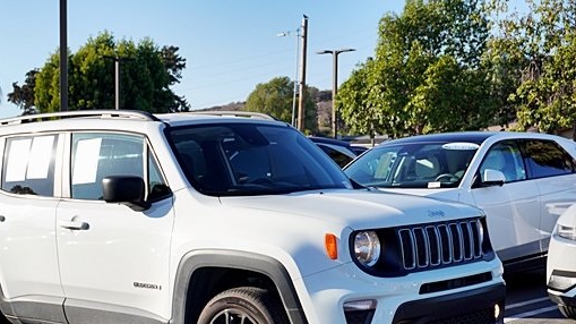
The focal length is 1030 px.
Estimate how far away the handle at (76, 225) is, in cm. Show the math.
Edges: (61, 222), (89, 227)
Actual size ≈ 17.5 cm
Size in pixels = √((89 - 61)² + (227 - 222)²) = 28 px
Distance from the camera = focal length × actual size / size in pixels = 1030 × 17.5 / 28 = 643.8 cm
